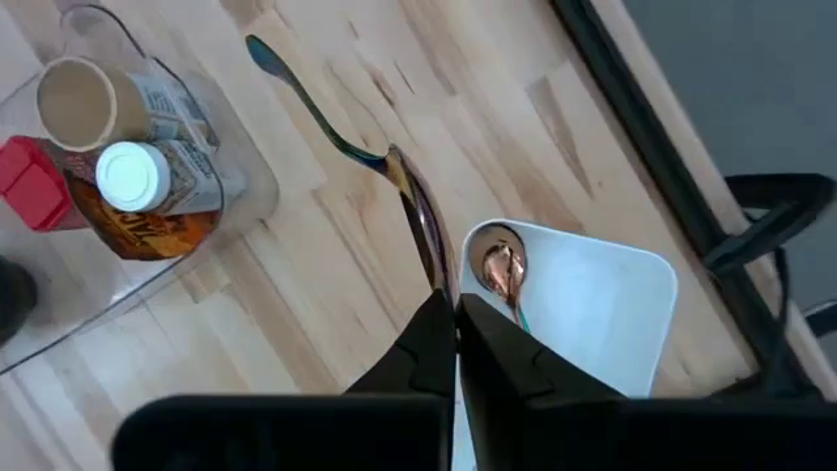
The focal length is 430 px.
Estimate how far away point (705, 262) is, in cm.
32.3
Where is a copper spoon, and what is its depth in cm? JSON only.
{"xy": [498, 266], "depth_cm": 32.1}
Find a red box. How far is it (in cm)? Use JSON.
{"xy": [28, 182], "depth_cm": 31.2}
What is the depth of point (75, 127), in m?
0.273
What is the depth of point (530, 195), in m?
0.353
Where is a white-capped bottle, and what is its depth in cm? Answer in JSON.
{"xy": [135, 177], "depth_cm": 27.3}
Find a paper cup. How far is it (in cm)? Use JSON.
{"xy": [76, 100], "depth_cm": 27.1}
